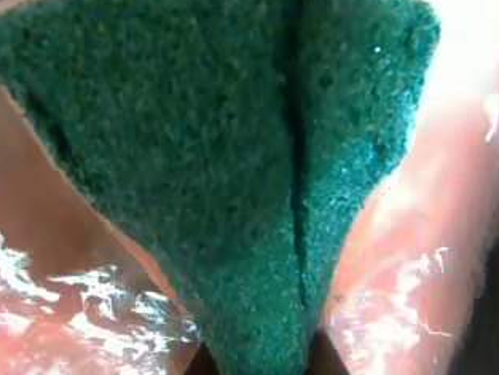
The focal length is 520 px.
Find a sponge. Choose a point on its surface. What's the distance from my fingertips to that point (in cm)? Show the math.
Where the fingertips would meet: pixel (259, 336), depth: about 9.5 cm
Sponge: pixel (211, 82), depth: about 6.1 cm
Forward = object depth - fingertip depth = 6.1 - 9.5 = -3.4 cm
Right of the fingertips: about -0.5 cm
Down from the fingertips: about -4.2 cm
Straight-line distance = sqrt(forward^2 + right^2 + down^2) = sqrt((-3.4)^2 + (-0.5)^2 + (-4.2)^2) = 5.4 cm
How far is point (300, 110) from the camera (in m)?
0.07
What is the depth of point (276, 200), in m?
0.07
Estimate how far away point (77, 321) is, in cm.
9.6
